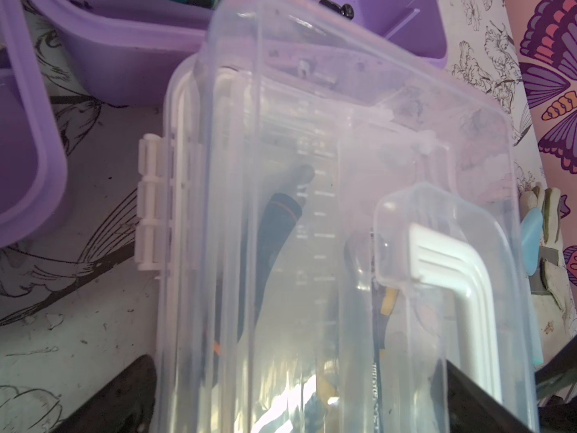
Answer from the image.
Camera-to-point at x=543, y=276 range? Round it. Reply in plain English.
About 41 centimeters from the camera.

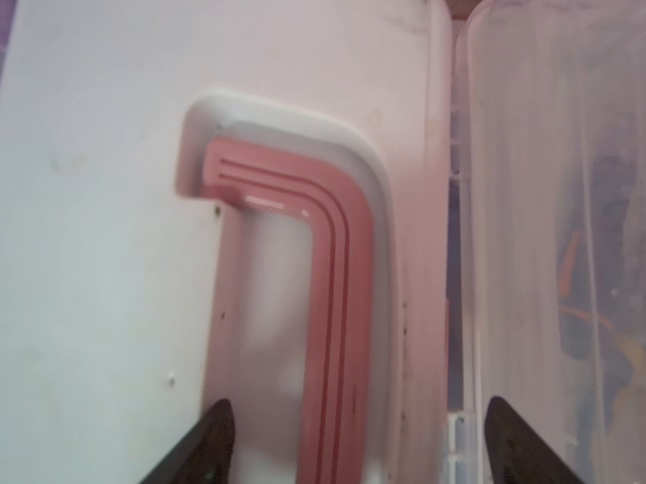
Camera-to-point at x=485, y=396 range? Round it. Reply in plain English.
About 17 centimeters from the camera.

